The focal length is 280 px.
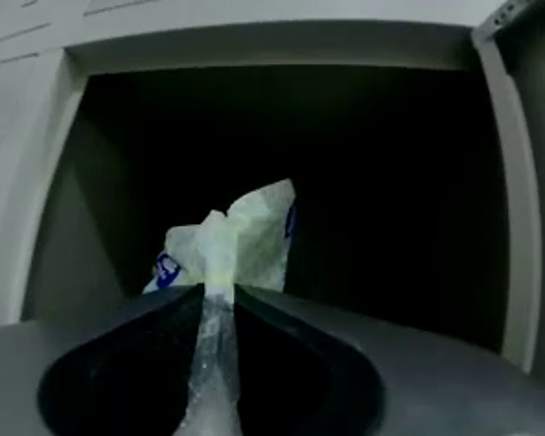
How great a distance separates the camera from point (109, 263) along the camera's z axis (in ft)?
0.803

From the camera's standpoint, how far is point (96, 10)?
0.135 metres

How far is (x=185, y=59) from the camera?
5.61 inches

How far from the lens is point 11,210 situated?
0.414ft

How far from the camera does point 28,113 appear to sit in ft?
0.424

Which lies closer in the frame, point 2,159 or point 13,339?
point 13,339

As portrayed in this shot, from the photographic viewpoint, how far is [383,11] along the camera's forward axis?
110mm

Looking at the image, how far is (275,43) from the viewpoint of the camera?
12.9 centimetres

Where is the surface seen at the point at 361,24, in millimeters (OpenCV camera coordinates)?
(48, -92, 115)

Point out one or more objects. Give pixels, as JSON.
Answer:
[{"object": "packet", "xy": [234, 234]}]

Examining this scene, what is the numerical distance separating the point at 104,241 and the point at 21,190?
0.355 feet

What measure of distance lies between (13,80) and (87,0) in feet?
0.280

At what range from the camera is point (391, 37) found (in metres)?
0.119

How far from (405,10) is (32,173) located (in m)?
0.234

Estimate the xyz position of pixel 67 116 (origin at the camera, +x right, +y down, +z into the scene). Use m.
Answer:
(-0.137, -0.063, 0.146)

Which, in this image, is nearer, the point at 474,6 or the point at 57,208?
the point at 474,6

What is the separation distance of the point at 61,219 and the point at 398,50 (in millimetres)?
248

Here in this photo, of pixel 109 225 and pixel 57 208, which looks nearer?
pixel 57 208
